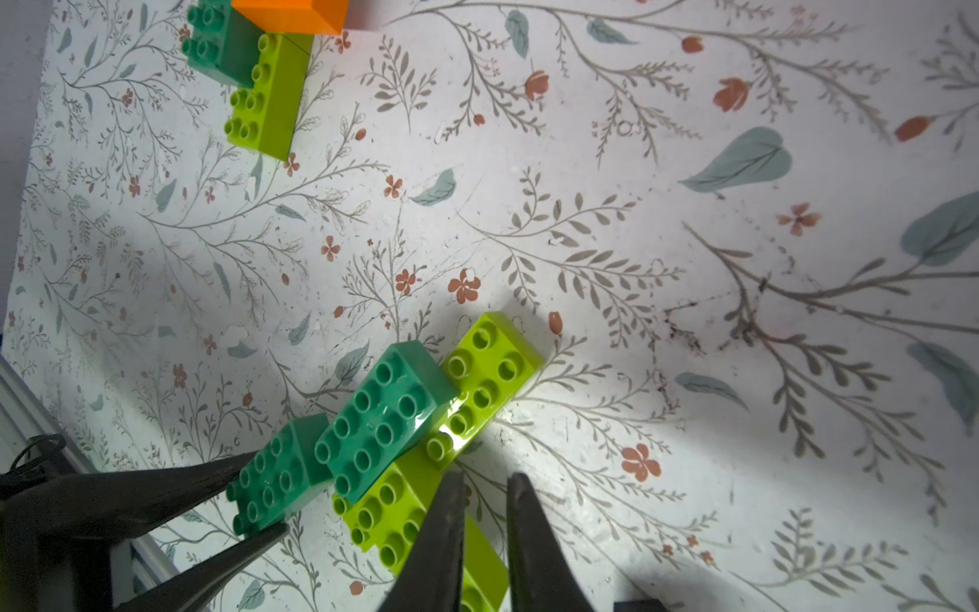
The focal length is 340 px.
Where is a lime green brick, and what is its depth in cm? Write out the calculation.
Pixel: (494, 360)
Opposite edges: (444, 364), (495, 413)
Apparent size = √((495 − 444)² + (413 − 364)²) = 71 px
Real size ≈ 2.9 cm
Depth = focal length × real size ÷ apparent size = 340 × 2.9 ÷ 71 = 13.9 cm
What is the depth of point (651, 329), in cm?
13.9
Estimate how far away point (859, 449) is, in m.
0.12
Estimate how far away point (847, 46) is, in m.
0.12
